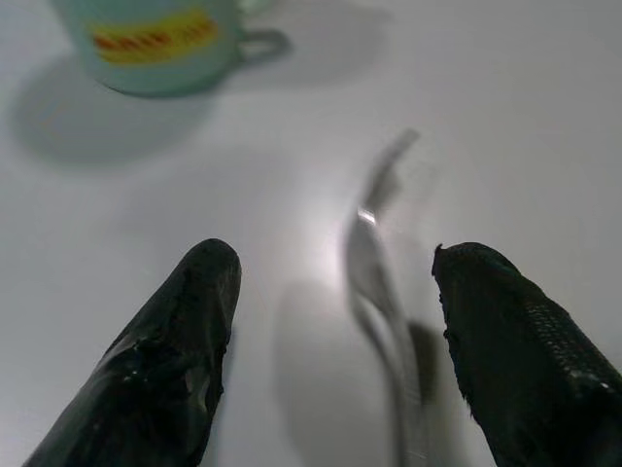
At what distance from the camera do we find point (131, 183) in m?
0.142

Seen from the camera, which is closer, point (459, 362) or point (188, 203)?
point (459, 362)

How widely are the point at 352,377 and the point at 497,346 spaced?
1.84 inches

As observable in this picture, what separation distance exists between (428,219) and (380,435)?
6.8 centimetres

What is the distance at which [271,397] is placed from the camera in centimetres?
10.4

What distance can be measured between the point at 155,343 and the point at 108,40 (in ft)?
0.423

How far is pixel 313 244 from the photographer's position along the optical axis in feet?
0.425

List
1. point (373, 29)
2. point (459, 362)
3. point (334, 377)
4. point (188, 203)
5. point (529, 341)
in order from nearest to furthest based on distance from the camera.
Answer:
point (529, 341) < point (459, 362) < point (334, 377) < point (188, 203) < point (373, 29)

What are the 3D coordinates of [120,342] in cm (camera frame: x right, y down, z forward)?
(-3.1, 1.8, 6.3)

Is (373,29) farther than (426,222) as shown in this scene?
Yes

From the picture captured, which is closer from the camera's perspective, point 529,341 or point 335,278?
point 529,341

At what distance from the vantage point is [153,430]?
6.0 centimetres

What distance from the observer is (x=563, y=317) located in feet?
0.214

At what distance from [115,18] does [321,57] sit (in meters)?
0.085

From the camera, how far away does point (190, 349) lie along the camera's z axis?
0.067 metres

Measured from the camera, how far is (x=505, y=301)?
7.1 centimetres

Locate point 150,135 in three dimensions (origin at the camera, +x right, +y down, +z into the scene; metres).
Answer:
(-0.064, -0.037, 0.155)

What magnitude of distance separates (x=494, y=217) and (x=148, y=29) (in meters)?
0.141

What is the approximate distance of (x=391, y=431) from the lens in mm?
101

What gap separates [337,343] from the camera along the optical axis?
4.44 inches

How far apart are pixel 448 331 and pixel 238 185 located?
8.6 centimetres

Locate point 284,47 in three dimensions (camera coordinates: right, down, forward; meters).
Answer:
(-0.013, -0.085, 0.185)

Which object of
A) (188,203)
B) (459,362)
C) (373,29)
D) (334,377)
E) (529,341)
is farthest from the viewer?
(373,29)
